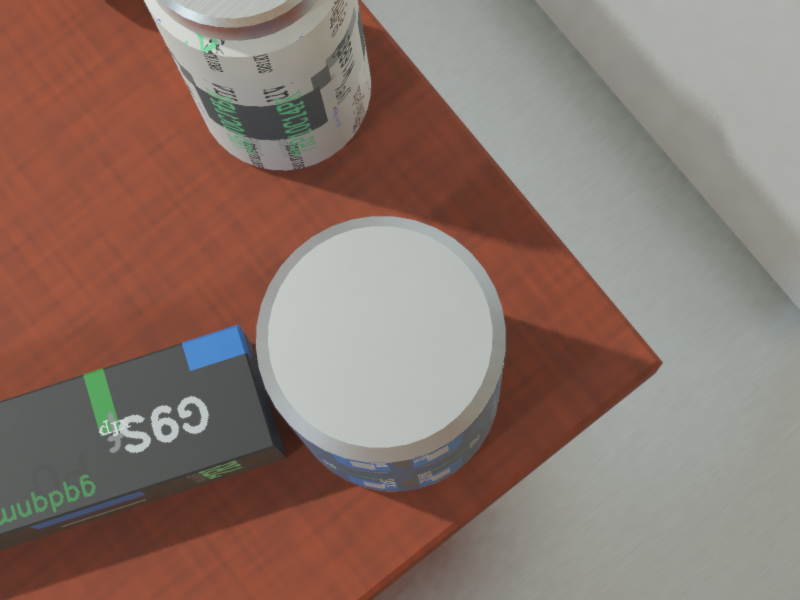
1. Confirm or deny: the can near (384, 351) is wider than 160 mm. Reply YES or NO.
NO
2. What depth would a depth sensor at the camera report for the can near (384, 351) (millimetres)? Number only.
512
